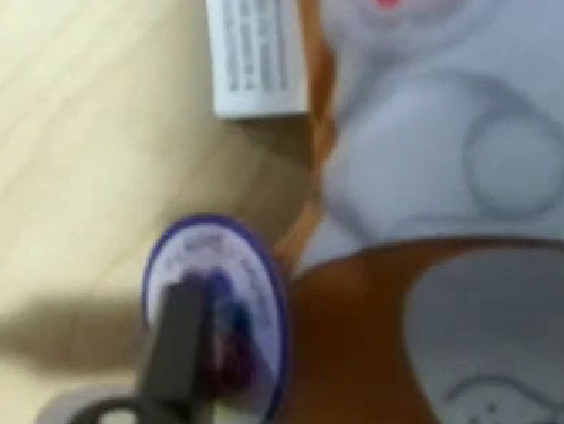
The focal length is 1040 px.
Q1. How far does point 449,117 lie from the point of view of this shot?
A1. Maybe 5.2 in.

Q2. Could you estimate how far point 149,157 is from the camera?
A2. 7.2 in, roughly.

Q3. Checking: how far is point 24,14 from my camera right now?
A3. 6.9 in.

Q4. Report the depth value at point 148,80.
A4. Point 148,80 sits about 7.1 in away.

